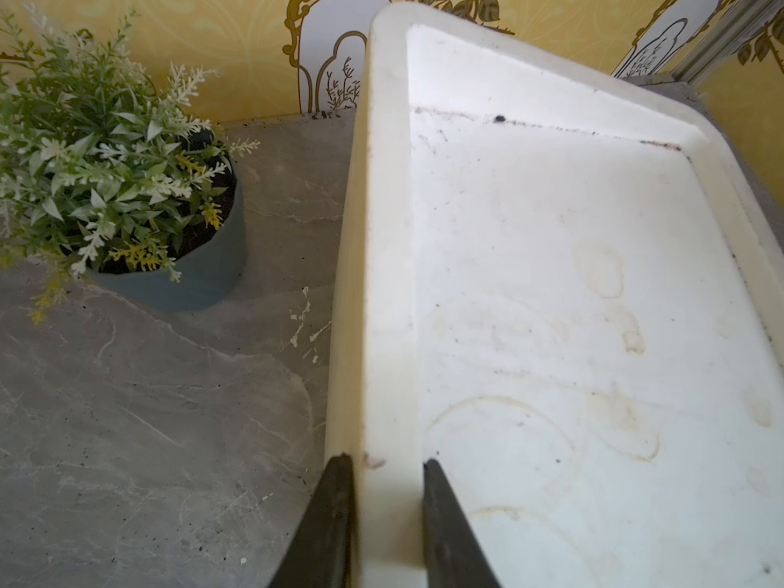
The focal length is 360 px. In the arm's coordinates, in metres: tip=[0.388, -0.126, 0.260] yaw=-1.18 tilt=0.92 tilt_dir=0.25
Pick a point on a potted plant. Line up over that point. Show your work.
Potted plant: pixel (101, 180)
Spot straight below the gripper: (378, 478)
Error right in the picture ≈ -0.140 m
Error up in the picture ≈ 0.133 m
Picture right, in the arm's axes = (cos(yaw), sin(yaw)) = (cos(-1.18), sin(-1.18)) = (0.381, -0.925)
Picture up, in the arm's axes = (-sin(yaw), cos(yaw)) = (0.925, 0.381)
Move = error right × picture right + error up × picture up = -0.140 × (0.381, -0.925) + 0.133 × (0.925, 0.381) = (0.070, 0.180) m
Target = tip + move = (0.388, -0.126) + (0.070, 0.180) = (0.458, 0.054) m
Distance to move = √(0.070² + 0.180²) = 0.193 m
Lined up already (within 0.02 m)? 0.193 ≥ 0.02, so no
